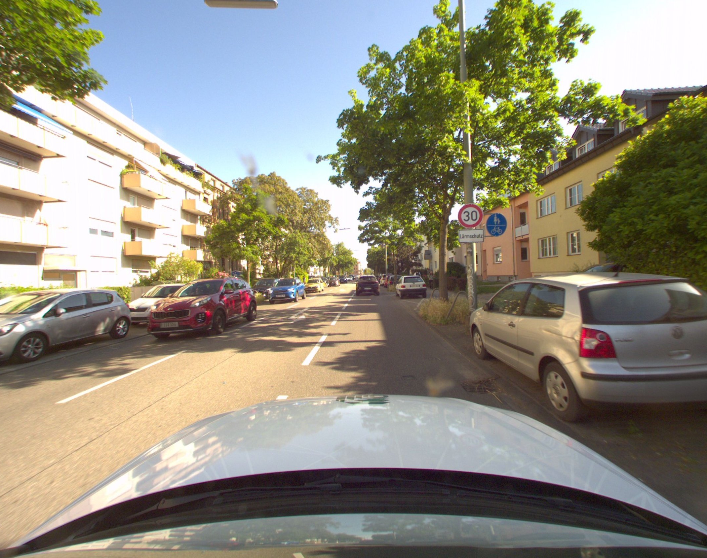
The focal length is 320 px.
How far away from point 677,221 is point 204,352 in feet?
30.9

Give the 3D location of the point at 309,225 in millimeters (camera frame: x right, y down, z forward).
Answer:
(-5661, -6892, 41433)

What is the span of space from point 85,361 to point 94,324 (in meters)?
2.38

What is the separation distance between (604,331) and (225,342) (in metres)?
7.19

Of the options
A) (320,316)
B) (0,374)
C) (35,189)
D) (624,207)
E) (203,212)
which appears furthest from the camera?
(203,212)

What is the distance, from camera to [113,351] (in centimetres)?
750

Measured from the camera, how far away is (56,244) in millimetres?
18776

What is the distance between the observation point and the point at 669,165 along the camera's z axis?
6.64m

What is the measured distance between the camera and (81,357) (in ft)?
22.7

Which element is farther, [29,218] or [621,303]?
[29,218]

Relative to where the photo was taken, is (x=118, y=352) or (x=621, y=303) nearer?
(x=621, y=303)

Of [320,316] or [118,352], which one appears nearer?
[118,352]

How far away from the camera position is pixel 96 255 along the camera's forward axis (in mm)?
23391

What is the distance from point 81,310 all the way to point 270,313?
6487mm

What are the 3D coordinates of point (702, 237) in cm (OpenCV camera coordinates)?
(571, -67, 514)

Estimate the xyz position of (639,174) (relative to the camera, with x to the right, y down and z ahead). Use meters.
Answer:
(6.32, -2.28, 6.94)

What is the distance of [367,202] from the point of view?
529 inches

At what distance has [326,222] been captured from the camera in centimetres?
4331

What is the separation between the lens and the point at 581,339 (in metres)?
3.04

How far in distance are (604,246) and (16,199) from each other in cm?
2757

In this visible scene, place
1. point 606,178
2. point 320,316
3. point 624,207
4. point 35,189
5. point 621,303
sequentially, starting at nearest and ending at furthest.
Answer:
point 621,303, point 624,207, point 606,178, point 320,316, point 35,189

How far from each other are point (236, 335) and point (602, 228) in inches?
352

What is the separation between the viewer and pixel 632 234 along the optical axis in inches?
248
